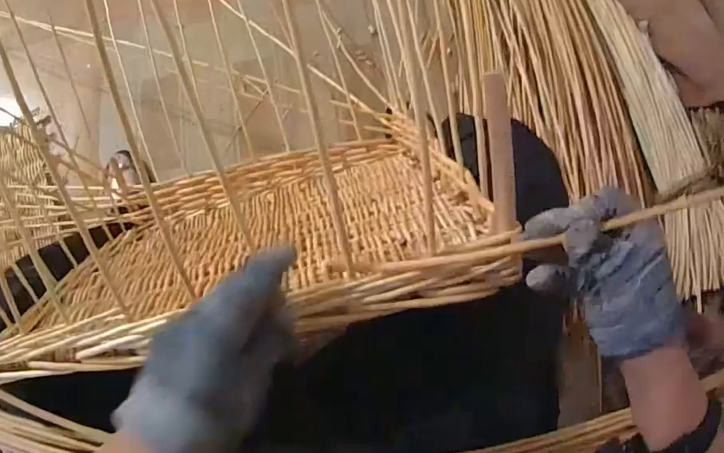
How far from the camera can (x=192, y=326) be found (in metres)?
0.228

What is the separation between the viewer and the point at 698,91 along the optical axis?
0.764 meters

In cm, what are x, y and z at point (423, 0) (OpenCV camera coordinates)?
(13.8, -47.2, 95.6)

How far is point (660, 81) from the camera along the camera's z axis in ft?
2.734

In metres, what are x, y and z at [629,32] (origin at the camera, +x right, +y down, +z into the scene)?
(0.579, -0.386, 0.867)

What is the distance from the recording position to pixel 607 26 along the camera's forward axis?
0.893m

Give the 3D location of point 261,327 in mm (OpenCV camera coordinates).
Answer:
(-52, 54, 250)

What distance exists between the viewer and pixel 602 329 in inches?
11.90

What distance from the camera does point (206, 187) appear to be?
70.5 cm

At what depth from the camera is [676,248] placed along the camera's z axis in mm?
787

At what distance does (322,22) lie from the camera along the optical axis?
0.910 meters

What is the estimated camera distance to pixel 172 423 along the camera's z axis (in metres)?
0.211
